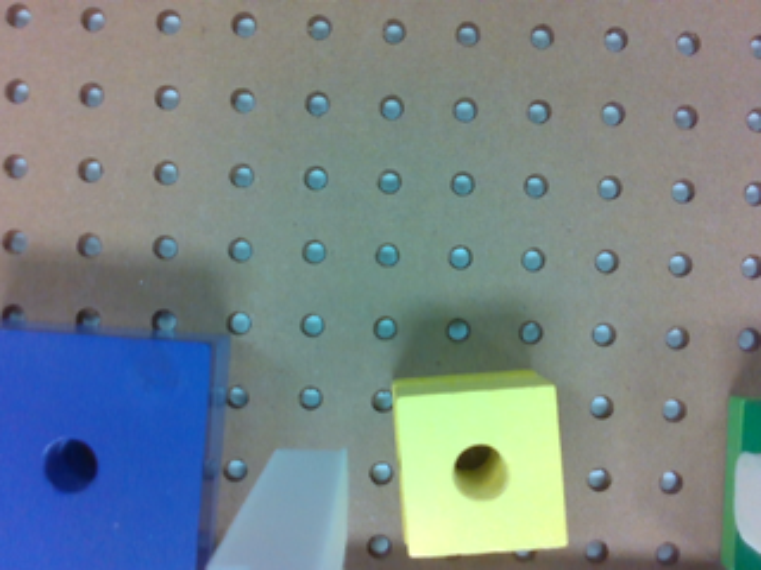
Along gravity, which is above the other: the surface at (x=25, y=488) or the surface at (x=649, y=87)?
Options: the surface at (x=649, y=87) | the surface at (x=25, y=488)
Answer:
the surface at (x=25, y=488)
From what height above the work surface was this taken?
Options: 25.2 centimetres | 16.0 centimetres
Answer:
25.2 centimetres
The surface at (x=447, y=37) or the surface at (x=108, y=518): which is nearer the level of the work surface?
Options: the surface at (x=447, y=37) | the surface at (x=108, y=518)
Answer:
the surface at (x=447, y=37)
